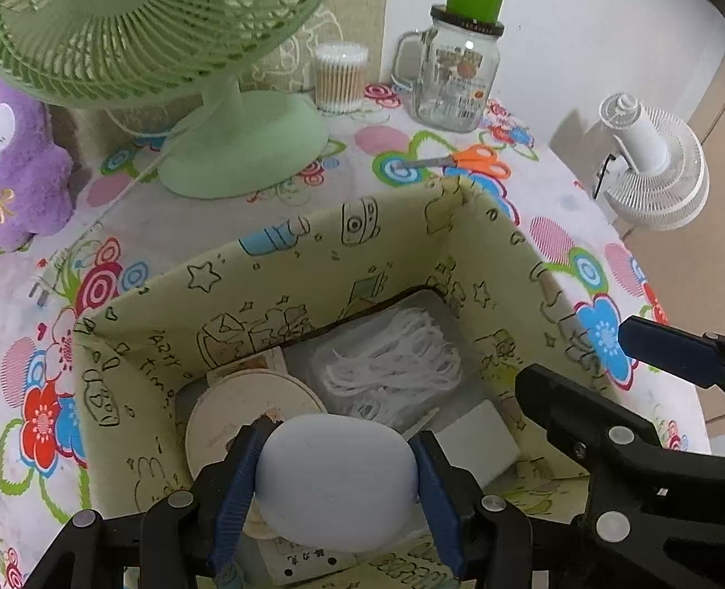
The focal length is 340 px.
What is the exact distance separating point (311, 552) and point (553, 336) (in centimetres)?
14.8

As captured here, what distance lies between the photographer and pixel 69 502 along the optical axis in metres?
0.134

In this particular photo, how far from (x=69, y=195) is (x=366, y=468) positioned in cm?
38.5

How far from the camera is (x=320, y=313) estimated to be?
0.579 ft

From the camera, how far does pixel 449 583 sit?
0.082m

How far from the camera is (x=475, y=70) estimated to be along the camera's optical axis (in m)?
0.272

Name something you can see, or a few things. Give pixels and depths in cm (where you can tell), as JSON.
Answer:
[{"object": "pale egg", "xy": [335, 484], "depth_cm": 9.2}, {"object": "white block", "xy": [480, 439], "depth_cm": 15.6}, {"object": "round lid", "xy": [240, 413], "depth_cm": 14.5}, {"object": "white cord pack", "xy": [387, 361]}, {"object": "bin", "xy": [274, 275], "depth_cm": 13.8}]

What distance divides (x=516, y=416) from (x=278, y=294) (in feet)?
0.453

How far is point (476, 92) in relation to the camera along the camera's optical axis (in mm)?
293

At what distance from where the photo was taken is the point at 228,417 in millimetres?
144

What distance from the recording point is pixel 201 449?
0.136 meters

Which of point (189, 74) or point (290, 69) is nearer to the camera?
point (189, 74)

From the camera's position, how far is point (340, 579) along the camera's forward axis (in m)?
0.112

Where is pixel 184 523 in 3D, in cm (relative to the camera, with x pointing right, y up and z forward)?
(-4.1, -5.2, 5.8)

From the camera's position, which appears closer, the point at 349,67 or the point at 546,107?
the point at 349,67

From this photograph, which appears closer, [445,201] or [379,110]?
[445,201]

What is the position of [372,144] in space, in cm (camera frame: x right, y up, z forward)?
(1.2, 15.0, 31.7)

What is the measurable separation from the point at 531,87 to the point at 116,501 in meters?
0.728
